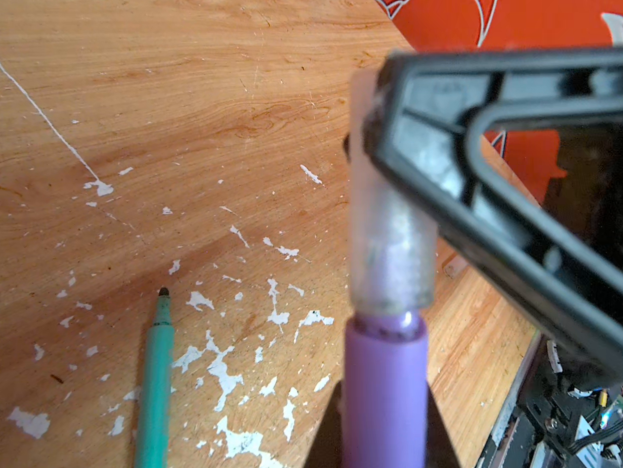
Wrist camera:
<question>Tell me the distance between the camera and the point at (x=453, y=433). I need it in centimeters. Roughly is fine. Digits only.</question>
<answer>29</answer>
<question>Give me the direct distance from the point at (x=456, y=387) to the point at (x=156, y=42). I need it in centimeters. Roughly is fine. Digits only.</question>
<answer>44</answer>
<question>Does the point at (x=156, y=42) or the point at (x=456, y=387) sit farther from the camera?</question>
<answer>point at (x=156, y=42)</answer>
<question>Tell me how far it is between the point at (x=15, y=393) and the point at (x=298, y=209). I need it in centimeters. Roughly is fine. Digits only.</question>
<answer>21</answer>
